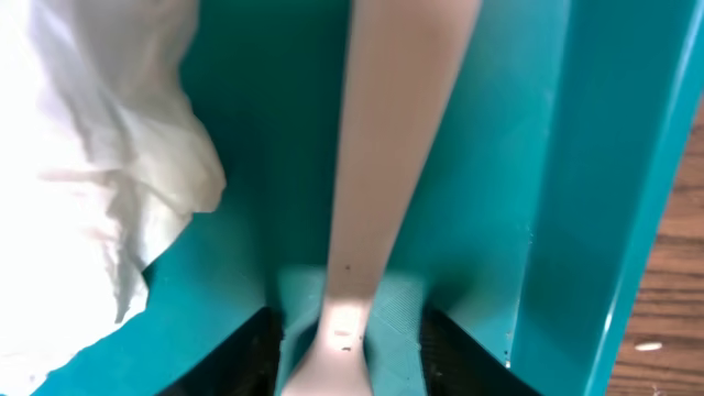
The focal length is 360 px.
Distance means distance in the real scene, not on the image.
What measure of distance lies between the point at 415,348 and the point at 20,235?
3.81 inches

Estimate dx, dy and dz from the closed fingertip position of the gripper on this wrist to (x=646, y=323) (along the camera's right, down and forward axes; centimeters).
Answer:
(8.0, -0.1, 0.0)

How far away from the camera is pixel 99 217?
70 millimetres

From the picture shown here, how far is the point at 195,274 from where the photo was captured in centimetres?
9.5

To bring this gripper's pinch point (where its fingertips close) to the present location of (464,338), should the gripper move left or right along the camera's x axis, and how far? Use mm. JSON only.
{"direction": "right", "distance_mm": 24}

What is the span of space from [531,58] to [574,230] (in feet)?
0.12

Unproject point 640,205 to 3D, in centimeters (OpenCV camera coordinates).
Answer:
(5.4, 0.2, 6.5)

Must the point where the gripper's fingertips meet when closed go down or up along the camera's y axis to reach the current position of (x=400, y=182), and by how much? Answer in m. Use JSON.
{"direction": "up", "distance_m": 0.038}

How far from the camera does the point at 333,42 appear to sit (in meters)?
0.07

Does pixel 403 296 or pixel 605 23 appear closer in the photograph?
pixel 605 23

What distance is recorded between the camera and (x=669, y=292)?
0.298 feet

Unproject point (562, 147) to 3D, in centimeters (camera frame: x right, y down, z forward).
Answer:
(4.5, -1.0, 7.4)

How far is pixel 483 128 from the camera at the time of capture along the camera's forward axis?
0.247ft

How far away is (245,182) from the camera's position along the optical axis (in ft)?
0.27

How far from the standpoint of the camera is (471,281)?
3.53 inches

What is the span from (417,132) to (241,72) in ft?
0.13

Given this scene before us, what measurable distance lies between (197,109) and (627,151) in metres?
0.09

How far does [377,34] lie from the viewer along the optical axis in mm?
64

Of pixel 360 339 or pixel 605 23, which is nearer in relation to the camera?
pixel 605 23

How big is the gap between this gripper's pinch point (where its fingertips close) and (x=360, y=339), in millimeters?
5

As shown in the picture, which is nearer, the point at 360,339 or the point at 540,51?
the point at 540,51

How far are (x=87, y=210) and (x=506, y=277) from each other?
0.310ft

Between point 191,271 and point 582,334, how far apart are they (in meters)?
0.10

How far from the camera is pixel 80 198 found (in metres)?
0.07

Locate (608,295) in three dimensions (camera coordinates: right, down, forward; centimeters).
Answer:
(5.4, 2.1, 7.3)
